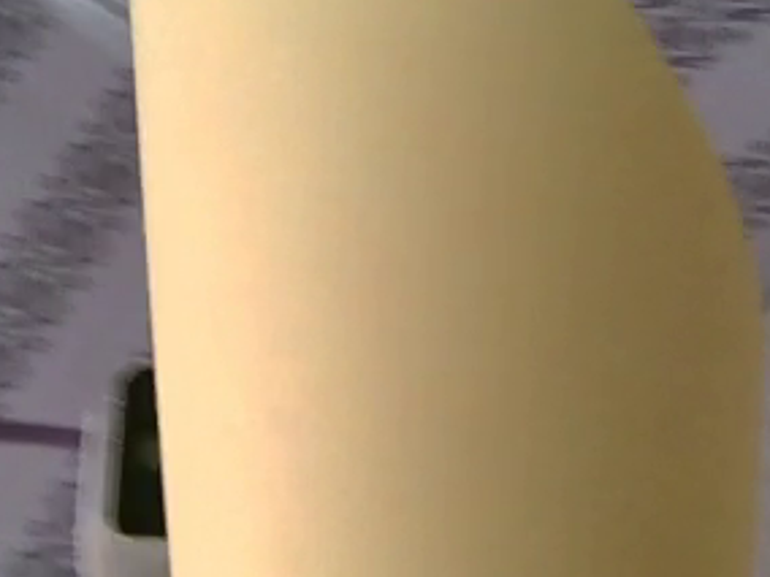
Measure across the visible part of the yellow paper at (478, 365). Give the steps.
Physical size ≈ 4.4 cm
Edge pixels: (161, 388), (756, 345)
Size in pixels = √((756 - 161)² + (388 - 345)²) = 597 px
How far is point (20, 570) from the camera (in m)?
0.783
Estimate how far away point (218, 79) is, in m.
0.072
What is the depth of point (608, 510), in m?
0.075
